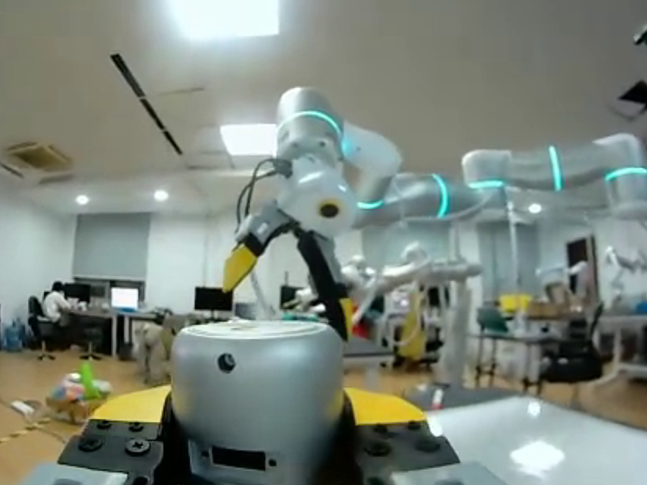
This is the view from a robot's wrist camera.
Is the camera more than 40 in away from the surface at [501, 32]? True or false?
True
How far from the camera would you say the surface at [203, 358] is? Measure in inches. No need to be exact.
Its depth is about 3 in.
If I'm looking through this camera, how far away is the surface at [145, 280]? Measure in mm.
About 4457 mm.
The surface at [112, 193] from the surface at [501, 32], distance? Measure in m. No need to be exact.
4.90 m
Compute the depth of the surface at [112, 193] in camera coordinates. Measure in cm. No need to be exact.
Estimated at 401 cm.
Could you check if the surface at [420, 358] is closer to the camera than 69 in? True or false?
False
